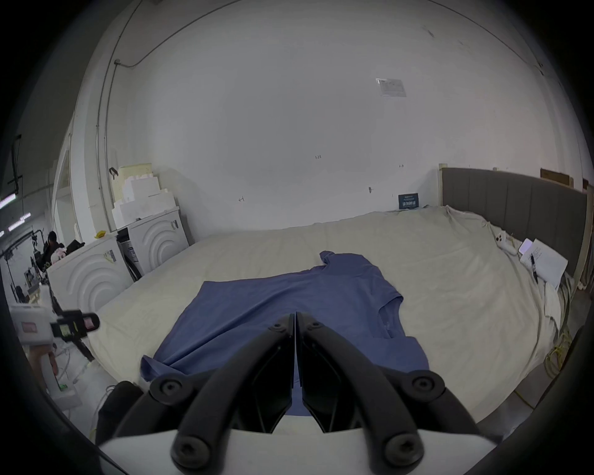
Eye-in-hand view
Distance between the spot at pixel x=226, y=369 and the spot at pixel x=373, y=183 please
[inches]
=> 51.9
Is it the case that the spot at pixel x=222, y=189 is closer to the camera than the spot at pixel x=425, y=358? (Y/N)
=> N
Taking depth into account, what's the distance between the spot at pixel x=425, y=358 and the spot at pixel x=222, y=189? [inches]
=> 59.7
